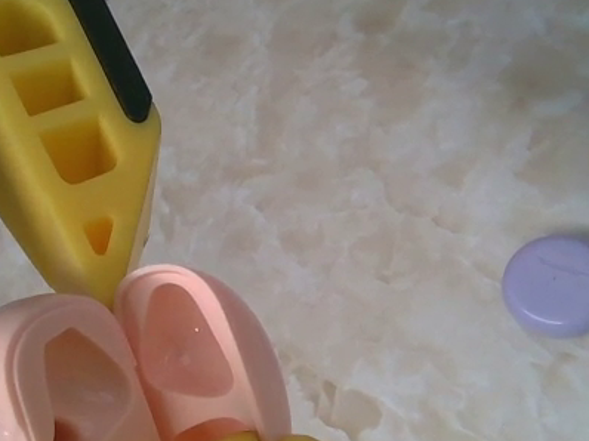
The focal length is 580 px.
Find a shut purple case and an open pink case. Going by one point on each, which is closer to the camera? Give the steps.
Shut purple case: at (558, 283), depth: about 26.6 cm
Open pink case: at (89, 404), depth: about 8.9 cm
Compare the depths: 8.9 < 26.6
Closer: open pink case
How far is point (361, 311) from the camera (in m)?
0.334
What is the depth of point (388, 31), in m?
0.407
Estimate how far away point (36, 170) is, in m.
0.091
